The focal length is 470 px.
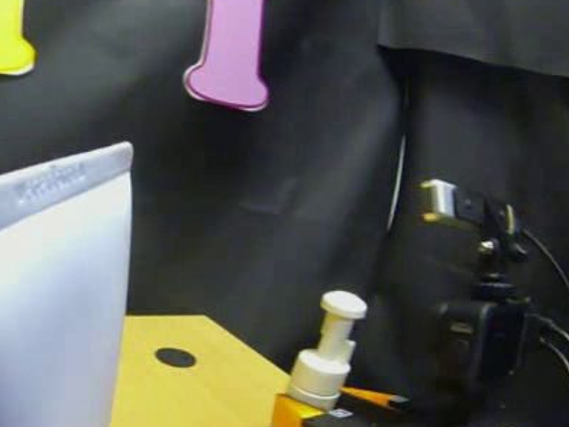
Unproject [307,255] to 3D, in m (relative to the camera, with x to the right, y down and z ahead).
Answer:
(0.042, 0.079, 0.809)

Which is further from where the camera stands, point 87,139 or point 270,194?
point 270,194

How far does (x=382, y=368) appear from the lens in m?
0.878

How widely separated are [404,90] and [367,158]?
212 mm

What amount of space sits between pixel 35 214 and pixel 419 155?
84.4cm

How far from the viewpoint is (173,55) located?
0.595m

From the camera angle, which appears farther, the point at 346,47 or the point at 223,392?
the point at 346,47

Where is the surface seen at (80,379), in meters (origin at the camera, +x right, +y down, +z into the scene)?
(-0.032, 0.031, 0.065)

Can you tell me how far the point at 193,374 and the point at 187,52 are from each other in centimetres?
47.8

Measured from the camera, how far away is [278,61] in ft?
2.354

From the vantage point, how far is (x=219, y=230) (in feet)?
2.231

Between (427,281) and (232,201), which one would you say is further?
(427,281)

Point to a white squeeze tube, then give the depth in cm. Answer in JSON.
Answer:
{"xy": [16, 359], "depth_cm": 5.2}

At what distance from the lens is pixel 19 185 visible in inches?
2.15

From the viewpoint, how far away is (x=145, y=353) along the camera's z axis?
50.5cm

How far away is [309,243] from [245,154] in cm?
21.5

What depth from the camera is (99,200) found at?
0.230ft

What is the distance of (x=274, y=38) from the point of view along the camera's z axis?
0.710 m
